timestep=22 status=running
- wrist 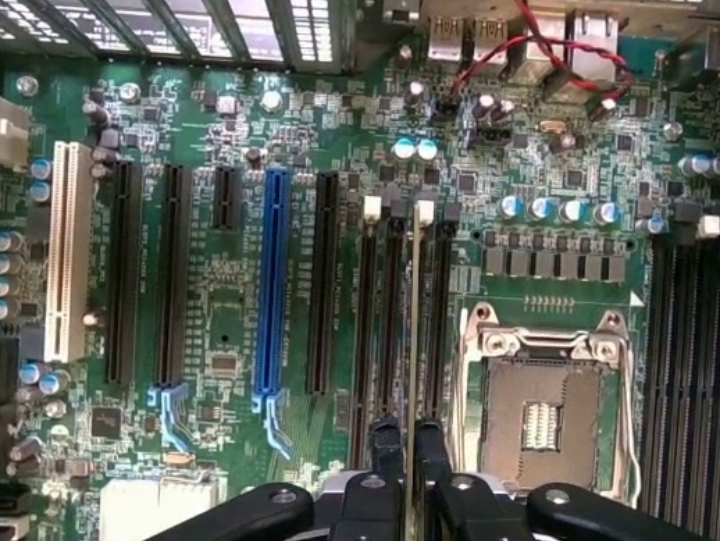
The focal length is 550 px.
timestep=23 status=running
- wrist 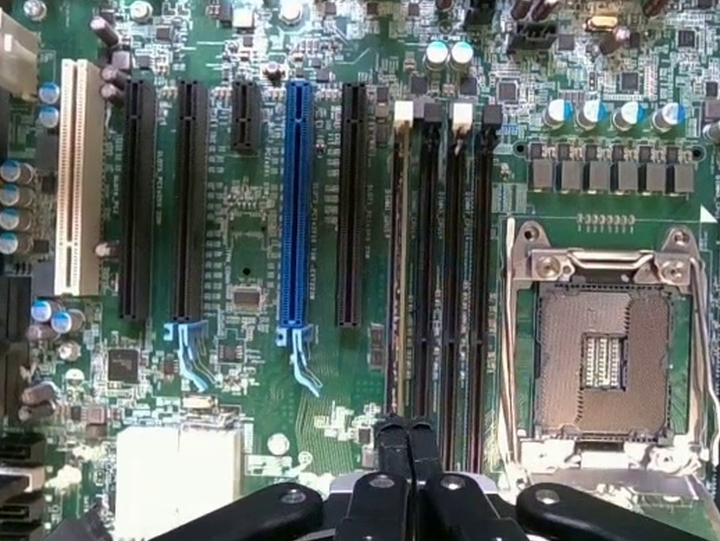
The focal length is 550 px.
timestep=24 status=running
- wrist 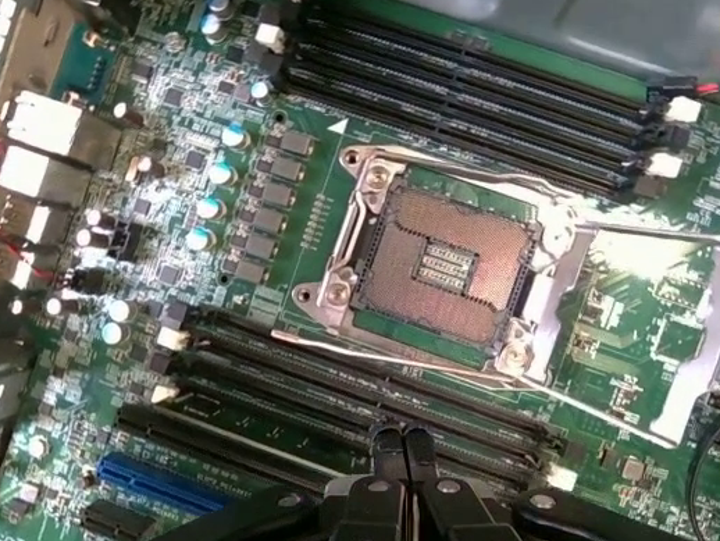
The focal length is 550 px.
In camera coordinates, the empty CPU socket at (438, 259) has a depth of 209 mm.
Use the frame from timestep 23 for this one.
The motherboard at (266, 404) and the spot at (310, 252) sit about 60 mm from each other.
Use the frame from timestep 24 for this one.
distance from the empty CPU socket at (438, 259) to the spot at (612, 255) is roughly 65 mm
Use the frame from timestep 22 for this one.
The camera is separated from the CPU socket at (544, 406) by 230 mm.
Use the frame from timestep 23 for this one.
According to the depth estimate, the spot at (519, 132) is 208 mm from the camera.
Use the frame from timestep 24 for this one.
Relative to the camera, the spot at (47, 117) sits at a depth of 190 mm.
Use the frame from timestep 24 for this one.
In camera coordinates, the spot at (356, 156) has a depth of 214 mm.
